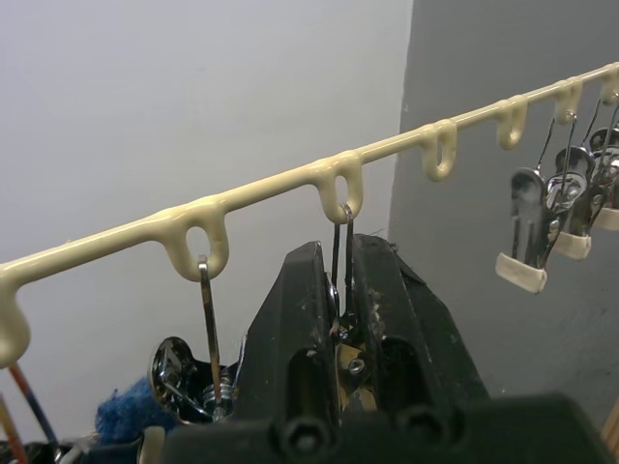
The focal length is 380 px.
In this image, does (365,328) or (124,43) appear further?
(124,43)

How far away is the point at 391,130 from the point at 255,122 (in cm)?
30.5

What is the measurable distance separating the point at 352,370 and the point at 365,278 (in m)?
0.020

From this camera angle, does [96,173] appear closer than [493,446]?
No

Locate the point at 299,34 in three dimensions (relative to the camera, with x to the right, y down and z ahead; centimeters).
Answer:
(-1.8, -33.2, 63.8)

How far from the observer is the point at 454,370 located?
0.062 metres

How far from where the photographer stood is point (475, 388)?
2.37 inches

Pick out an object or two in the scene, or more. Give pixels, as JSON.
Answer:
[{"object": "metal clip", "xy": [338, 242]}]

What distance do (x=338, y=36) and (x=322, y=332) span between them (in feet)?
2.324

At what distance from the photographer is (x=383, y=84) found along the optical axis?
76.4 centimetres

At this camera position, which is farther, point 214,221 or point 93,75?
point 93,75

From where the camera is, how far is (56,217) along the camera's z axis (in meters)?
0.562

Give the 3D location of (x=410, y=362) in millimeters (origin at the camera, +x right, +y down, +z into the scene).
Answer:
(17, 22, 63)

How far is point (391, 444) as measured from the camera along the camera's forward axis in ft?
0.158

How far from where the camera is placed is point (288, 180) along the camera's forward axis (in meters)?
0.111

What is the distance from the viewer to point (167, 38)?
546 mm

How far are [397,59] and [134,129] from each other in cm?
51.2

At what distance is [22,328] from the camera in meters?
0.098
